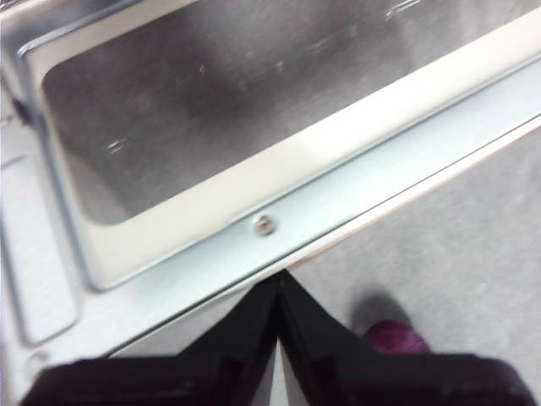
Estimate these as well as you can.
What's the distance to point [165, 42] from the camera position? [cm] Leave out the unit.
Answer: 18.3
distance from point [446, 88] to point [183, 85]? [cm] Leave out the unit.
Answer: 11.1
Work out which of point [62, 121] and point [67, 316] is closer to the camera.
Answer: point [67, 316]
Give me the range from the camera to point [6, 118]. [cm] Leave out the unit.
Answer: 14.5
Relative to the camera, is point [183, 85] nearer than point [508, 52]? True or false?
Answer: false
How far off is point [67, 316] from point [165, 42]? [cm] Leave out the unit.
Answer: 12.9
How far from the camera would you say point [446, 88] is? [cm] Leave out the unit.
Answer: 13.9
